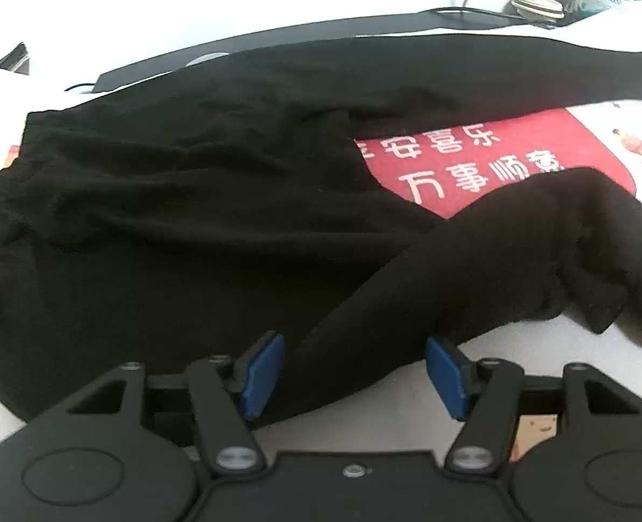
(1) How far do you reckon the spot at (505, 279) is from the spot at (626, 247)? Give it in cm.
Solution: 7.6 cm.
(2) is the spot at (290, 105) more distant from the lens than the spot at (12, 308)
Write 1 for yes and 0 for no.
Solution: 1
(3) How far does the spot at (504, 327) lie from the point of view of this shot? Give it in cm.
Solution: 17.8 cm.
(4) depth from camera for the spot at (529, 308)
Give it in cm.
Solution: 17.1 cm.
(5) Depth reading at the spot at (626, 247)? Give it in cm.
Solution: 16.0 cm.
